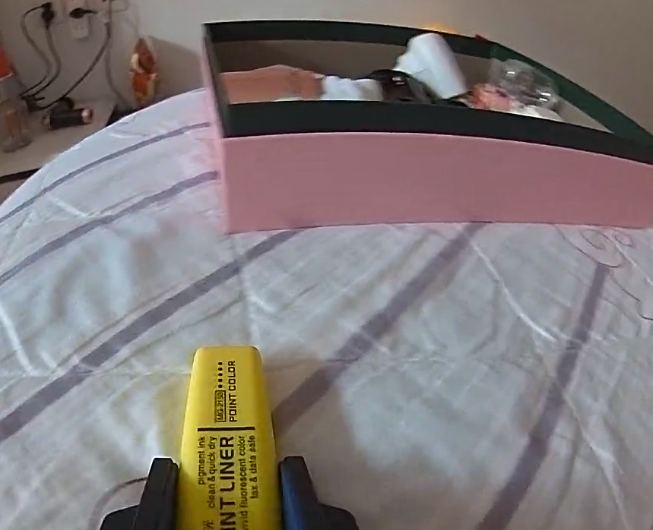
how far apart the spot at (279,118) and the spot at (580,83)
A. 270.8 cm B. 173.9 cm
B
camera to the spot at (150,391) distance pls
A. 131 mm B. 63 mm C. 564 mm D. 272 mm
A
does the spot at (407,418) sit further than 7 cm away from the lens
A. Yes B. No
A
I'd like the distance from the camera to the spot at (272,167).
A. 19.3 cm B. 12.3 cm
A
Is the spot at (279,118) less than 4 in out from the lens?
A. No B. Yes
A
